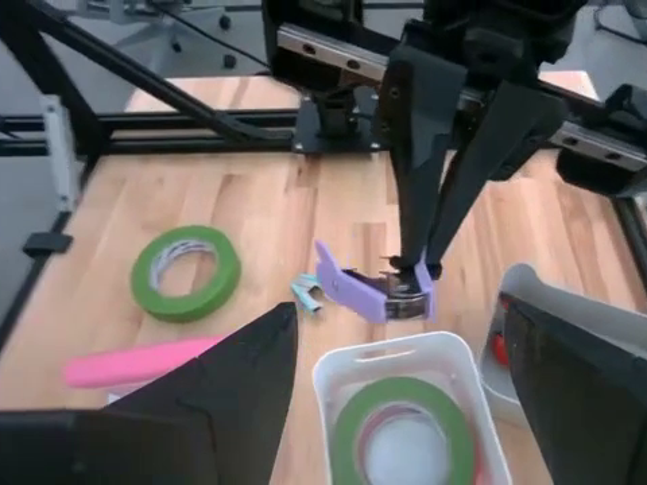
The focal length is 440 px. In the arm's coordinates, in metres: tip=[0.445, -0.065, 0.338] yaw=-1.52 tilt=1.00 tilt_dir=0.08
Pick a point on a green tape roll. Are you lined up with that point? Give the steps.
Green tape roll: at (402, 421)
Where the gripper would land if it went straight down: below the picture
Offset right in the picture ≈ 0.012 m
Offset up in the picture ≈ 0.061 m
Picture right, in the arm's axes = (cos(yaw), sin(yaw)) = (cos(-1.52), sin(-1.52)) = (0.051, -0.999)
Picture up, in the arm's axes = (-sin(yaw), cos(yaw)) = (0.999, 0.051)
Move = offset right * picture right + offset up * picture up = 0.012 * (0.051, -0.999) + 0.061 * (0.999, 0.051) = (0.062, -0.009) m
New position = tip + move = (0.445, -0.065) + (0.062, -0.009) = (0.507, -0.074) m
Distance to move = sqrt(0.062^2 + (-0.009)^2) = 0.063 m
Lined up (within 0.02 m)? 0.063 >= 0.02, so no
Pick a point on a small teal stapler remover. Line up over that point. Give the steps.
Small teal stapler remover: at (306, 293)
Where the gripper would land if it went straight down: below the picture
Offset right in the picture ≈ -0.089 m
Offset up in the picture ≈ 0.200 m
Picture right, in the arm's axes = (cos(yaw), sin(yaw)) = (cos(-1.52), sin(-1.52)) = (0.051, -0.999)
Picture up, in the arm's axes = (-sin(yaw), cos(yaw)) = (0.999, 0.051)
Move = offset right * picture right + offset up * picture up = -0.089 * (0.051, -0.999) + 0.200 * (0.999, 0.051) = (0.195, 0.099) m
New position = tip + move = (0.445, -0.065) + (0.195, 0.099) = (0.640, 0.034) m
Distance to move = sqrt(0.195^2 + 0.099^2) = 0.219 m
Lined up before moving (within 0.02 m)? 0.219 >= 0.02, so no
